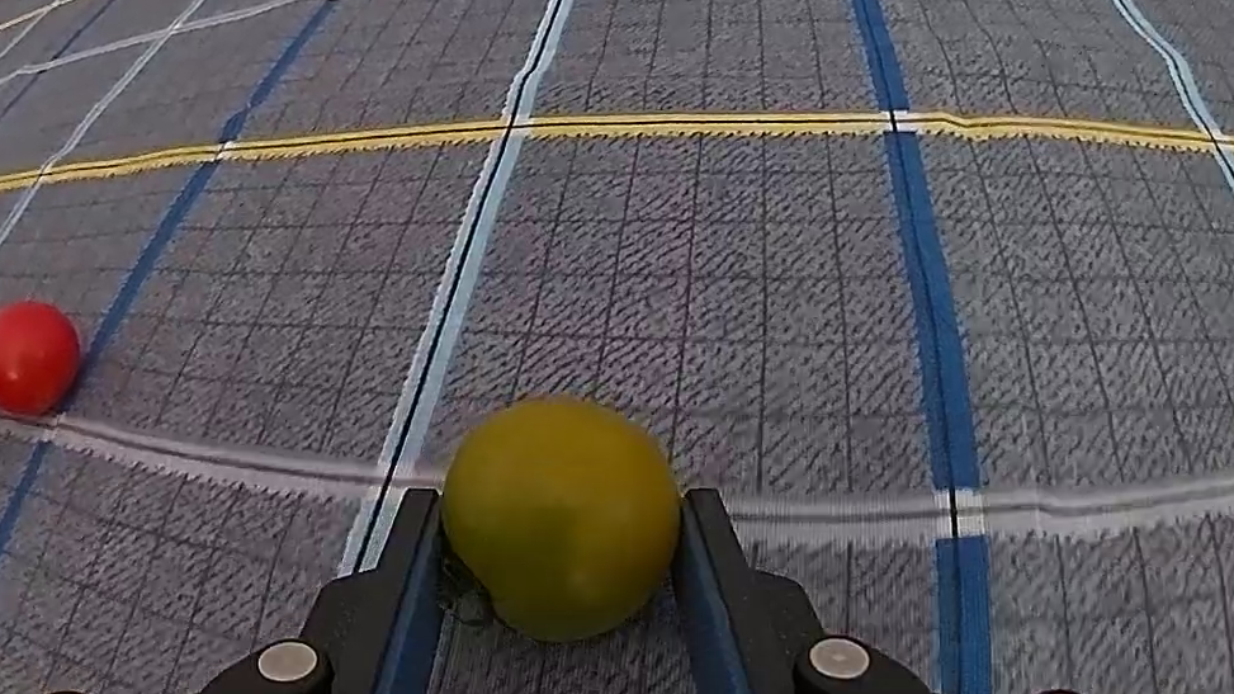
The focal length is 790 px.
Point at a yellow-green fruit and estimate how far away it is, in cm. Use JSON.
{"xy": [561, 495], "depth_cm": 10.9}
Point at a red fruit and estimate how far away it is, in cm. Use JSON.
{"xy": [25, 352], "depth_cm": 16.6}
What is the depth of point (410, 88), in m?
0.240
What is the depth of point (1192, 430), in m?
0.115
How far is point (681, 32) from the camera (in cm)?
23.2
